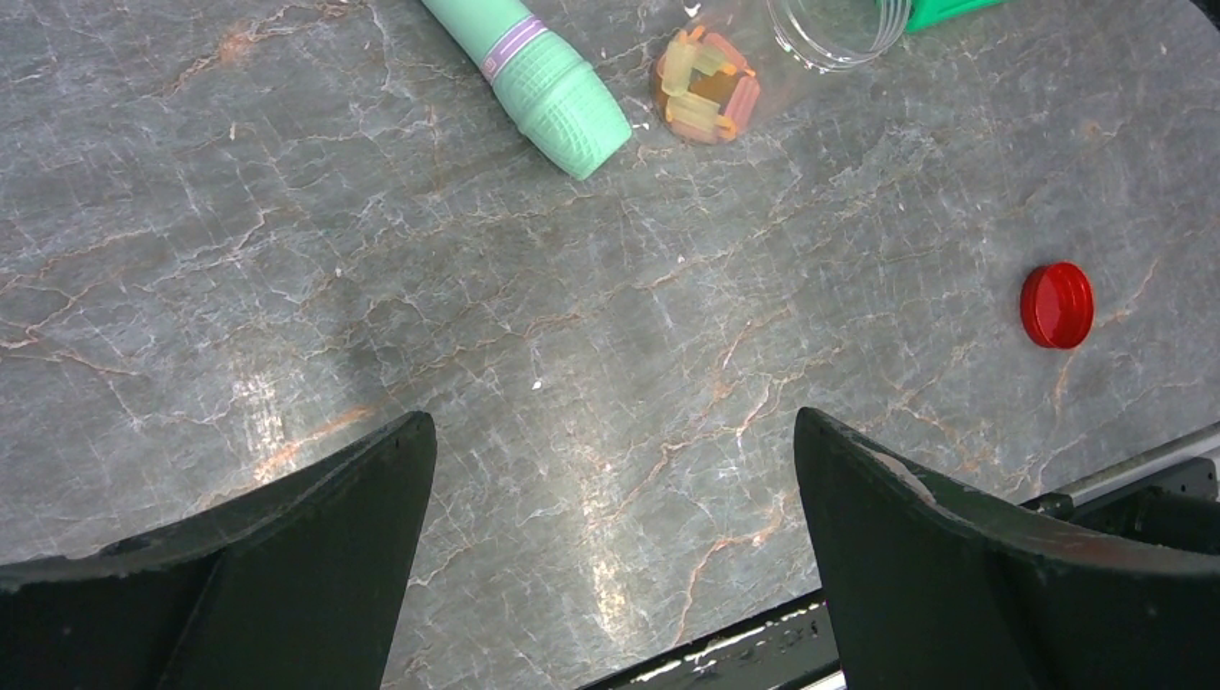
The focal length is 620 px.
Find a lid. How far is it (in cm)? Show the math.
Position in the image: (1056, 295)
Endpoints: (1057, 263), (1057, 348)
Span in the image = 348 − 263 = 85 px
True span ≈ 6.2 cm
Distance = focal length × true span ÷ span in the image = 620 × 6.2 ÷ 85 = 45.2 cm
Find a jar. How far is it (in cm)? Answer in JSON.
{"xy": [756, 43], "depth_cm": 27.0}
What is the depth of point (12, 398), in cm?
23.8
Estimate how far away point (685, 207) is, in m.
0.347
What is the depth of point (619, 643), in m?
0.331
